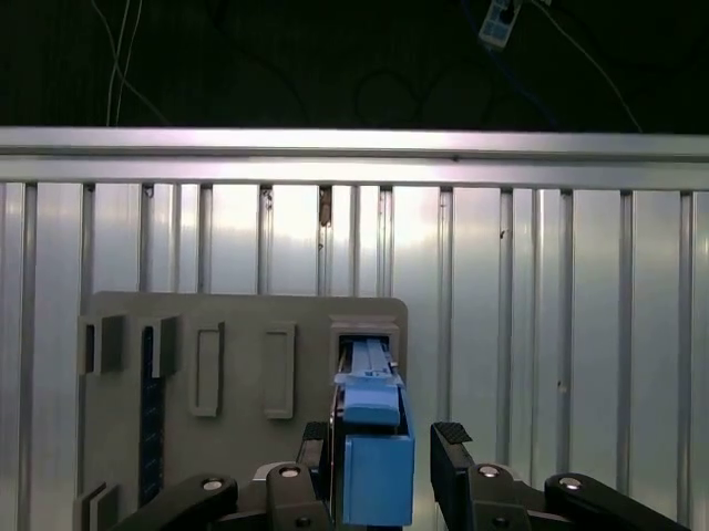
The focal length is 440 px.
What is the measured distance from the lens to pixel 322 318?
0.920 ft

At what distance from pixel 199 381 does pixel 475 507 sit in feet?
0.717

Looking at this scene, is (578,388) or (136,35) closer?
(578,388)

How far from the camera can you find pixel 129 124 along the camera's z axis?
1136 mm

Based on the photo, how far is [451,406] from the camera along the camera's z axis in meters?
0.288

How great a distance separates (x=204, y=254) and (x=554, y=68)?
1149mm

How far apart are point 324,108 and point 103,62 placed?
0.600 m

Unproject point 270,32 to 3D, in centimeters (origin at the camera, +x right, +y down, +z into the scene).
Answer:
(-21.2, -62.1, 112.8)

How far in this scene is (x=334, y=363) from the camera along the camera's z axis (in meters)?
0.246

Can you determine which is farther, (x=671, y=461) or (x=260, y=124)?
(x=260, y=124)

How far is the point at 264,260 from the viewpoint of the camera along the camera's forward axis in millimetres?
294

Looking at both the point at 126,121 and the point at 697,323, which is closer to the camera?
the point at 697,323

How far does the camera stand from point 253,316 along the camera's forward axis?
0.281 meters

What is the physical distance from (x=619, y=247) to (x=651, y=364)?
0.265 ft

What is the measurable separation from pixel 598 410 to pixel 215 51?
3.919 ft

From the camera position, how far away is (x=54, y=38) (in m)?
1.153

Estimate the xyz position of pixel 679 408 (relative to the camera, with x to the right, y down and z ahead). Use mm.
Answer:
(217, 91, 288)

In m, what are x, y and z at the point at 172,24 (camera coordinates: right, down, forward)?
(-0.473, -0.649, 1.139)

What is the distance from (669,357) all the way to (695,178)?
120mm

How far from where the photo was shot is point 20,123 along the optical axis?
3.765 ft

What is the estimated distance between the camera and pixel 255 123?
44.34 inches
